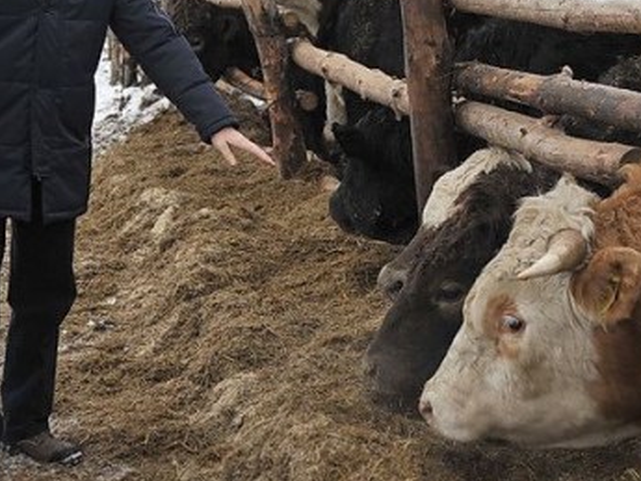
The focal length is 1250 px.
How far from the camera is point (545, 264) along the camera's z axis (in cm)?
356

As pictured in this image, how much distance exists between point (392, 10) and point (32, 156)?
376cm

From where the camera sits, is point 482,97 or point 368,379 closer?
point 368,379

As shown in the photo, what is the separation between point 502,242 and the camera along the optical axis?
14.9 feet

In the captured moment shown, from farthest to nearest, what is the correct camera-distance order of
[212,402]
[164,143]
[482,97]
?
[164,143] > [482,97] > [212,402]

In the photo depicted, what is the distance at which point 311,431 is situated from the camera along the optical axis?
4059mm

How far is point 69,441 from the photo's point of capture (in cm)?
448

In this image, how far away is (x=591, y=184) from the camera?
4.73 metres

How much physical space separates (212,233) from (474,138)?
1.70 meters

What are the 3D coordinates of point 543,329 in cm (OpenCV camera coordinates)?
(66, 26, 387)

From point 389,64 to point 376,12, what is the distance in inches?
15.0

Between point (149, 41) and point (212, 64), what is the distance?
5830mm

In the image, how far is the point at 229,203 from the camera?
7766 millimetres

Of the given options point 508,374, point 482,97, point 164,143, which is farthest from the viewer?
point 164,143

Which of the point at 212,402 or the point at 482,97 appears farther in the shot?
the point at 482,97

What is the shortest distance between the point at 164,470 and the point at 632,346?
1580mm

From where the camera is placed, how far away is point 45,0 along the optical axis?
4034 millimetres

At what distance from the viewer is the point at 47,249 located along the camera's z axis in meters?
4.29

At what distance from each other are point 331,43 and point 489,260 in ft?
13.7

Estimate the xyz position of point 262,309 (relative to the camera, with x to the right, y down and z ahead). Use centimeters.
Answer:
(-26, 31, 561)

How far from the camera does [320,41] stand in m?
8.45

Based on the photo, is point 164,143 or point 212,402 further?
point 164,143

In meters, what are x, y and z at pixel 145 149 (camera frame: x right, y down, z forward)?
(-1.43, -0.75, 10.12)
